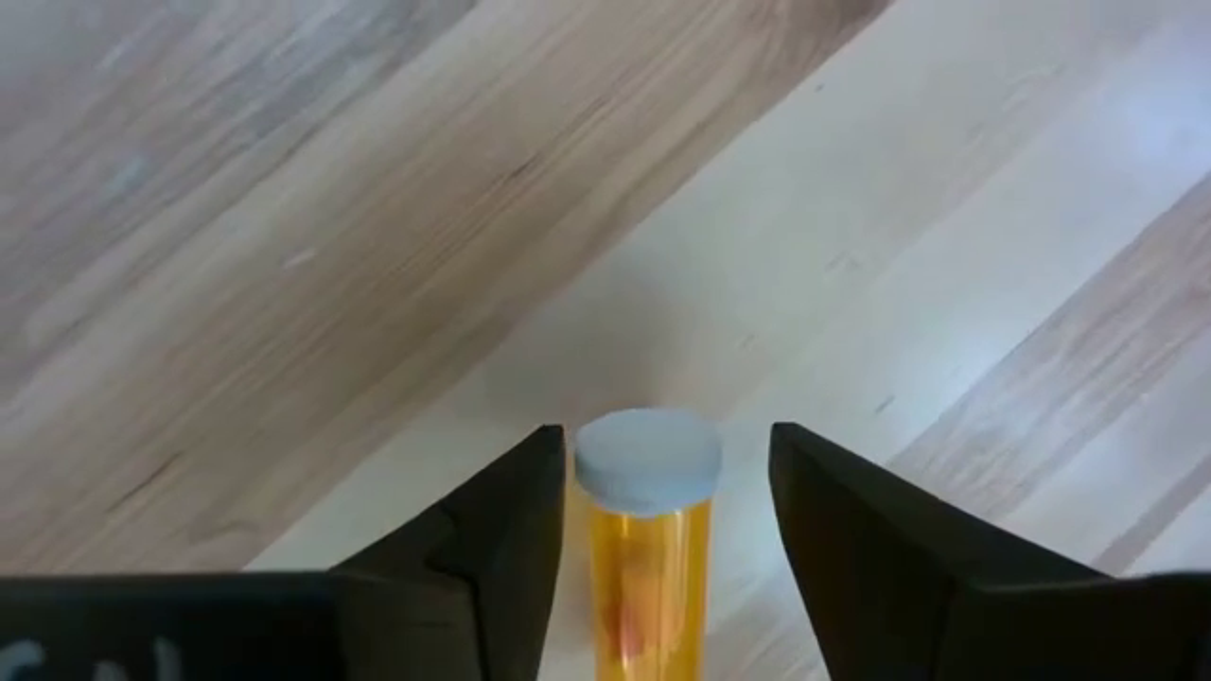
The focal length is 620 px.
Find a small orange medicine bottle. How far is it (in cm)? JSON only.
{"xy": [644, 557], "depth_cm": 10.9}
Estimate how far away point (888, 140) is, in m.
0.125
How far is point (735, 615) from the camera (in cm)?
15.0
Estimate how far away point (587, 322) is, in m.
0.116
